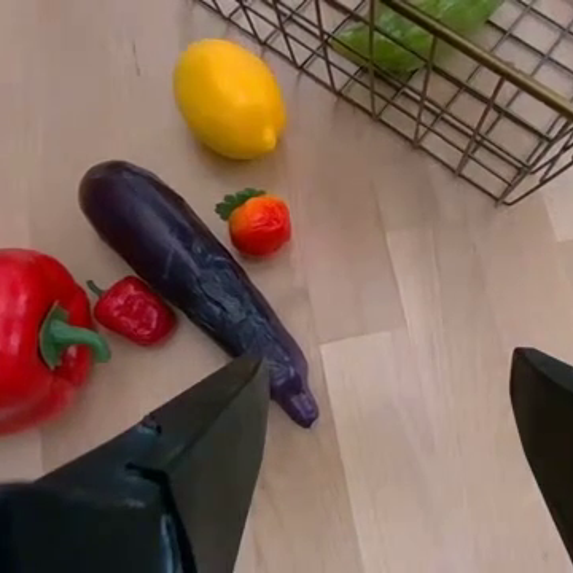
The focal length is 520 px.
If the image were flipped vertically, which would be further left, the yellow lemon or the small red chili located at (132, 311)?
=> The small red chili.
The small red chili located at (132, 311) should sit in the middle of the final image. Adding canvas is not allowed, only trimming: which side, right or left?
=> Right.
